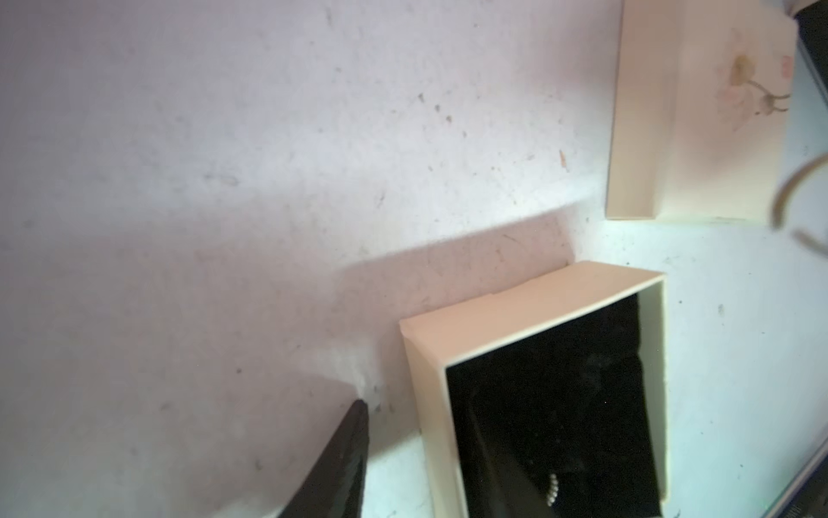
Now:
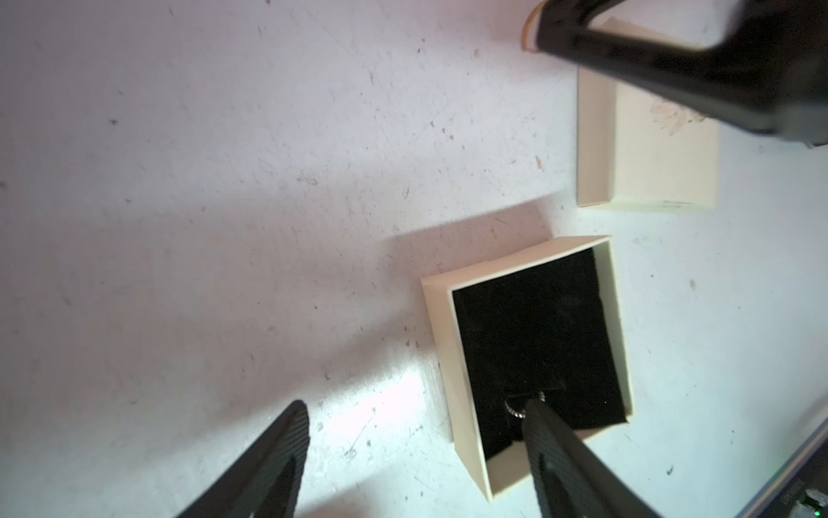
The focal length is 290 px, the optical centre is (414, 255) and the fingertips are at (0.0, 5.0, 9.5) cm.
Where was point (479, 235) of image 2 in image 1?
[481, 258]
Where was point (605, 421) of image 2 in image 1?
[633, 513]
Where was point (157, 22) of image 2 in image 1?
out of view
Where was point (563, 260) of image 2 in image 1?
[599, 312]
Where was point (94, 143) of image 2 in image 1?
out of view
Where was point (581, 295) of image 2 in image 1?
[615, 354]
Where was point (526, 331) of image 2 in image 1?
[540, 397]
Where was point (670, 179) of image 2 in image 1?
[727, 191]
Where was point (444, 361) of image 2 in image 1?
[428, 438]
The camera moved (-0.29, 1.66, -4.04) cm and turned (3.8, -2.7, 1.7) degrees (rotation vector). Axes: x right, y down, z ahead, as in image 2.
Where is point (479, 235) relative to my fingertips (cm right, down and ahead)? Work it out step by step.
Same point in image 1: (481, 258)
Lens distortion: small
Corrected for the turn = (481, 258) rotated by (-3.8, 2.7, -1.7) degrees = (496, 275)
Disparity in y = 275 - 235 = 40 px
Pixels from centre = 275 - 255 = 20 px
Depth = (focal length * move down - pixels from centre * move ahead) / disparity = (290 * 1.66 - 20 * (-4.04)) / 40 = (481.4 - (-80.8)) / 40 = 562.2 / 40 = 14.1 cm
Right of the camera = (x - centre x) * depth / focal length = (479 - 414) * 14.1 / 290 = 3.2 cm
Down from the camera = (y - centre y) * depth / focal length = (235 - 255) * 14.1 / 290 = -1.0 cm
From the fingertips = (right, down, depth) - fingertips = (3.2, -1.0, 14.1) - (0.0, 5.0, 9.5) = (3.2, -6.0, 4.6) cm
Is that point where the fingertips would close? no
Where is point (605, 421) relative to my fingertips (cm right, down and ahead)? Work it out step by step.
Same point in image 1: (633, 513)
Lens distortion: small
Corrected for the turn = (633, 513) rotated by (-3.8, 2.7, -1.7) degrees = (680, 554)
Disparity in y = 554 - 421 = 133 px
Pixels from centre = 554 - 255 = 299 px
Depth = (focal length * move down - pixels from centre * move ahead) / disparity = (290 * 1.66 - 299 * (-4.04)) / 133 = (481.4 - (-1207.96)) / 133 = 1689.36 / 133 = 12.7 cm
Right of the camera ≈ 8.4 cm
Down from the camera ≈ 6.8 cm
From the fingertips = (right, down, depth) - fingertips = (8.4, 6.8, 12.7) - (0.0, 5.0, 9.5) = (8.4, 1.8, 3.2) cm
Is that point where the fingertips would close? no
